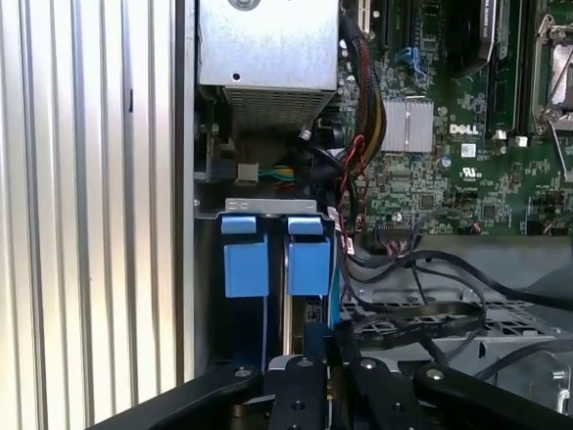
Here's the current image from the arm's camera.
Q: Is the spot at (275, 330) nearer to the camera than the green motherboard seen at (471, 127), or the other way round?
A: The spot at (275, 330).
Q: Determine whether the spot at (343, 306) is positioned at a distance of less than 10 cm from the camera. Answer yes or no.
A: No.
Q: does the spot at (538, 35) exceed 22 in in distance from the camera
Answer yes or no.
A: No.
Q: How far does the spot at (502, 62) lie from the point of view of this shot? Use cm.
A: 31.4 cm.
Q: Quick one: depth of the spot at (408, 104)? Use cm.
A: 31.6 cm.
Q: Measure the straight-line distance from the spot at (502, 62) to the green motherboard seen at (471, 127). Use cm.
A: 5.6 cm.
